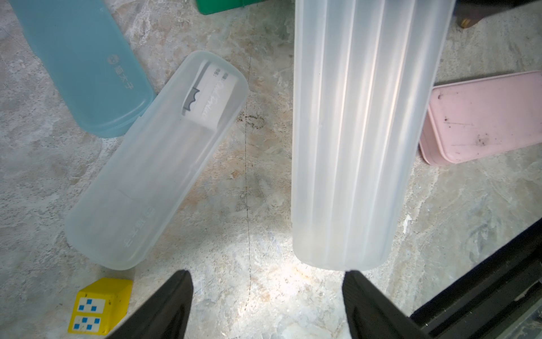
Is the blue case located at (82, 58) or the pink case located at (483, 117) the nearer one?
The blue case

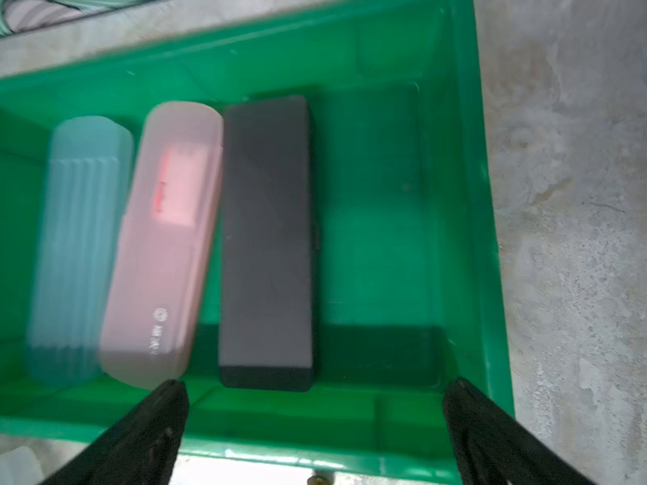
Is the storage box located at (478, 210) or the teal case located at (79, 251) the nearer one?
The storage box

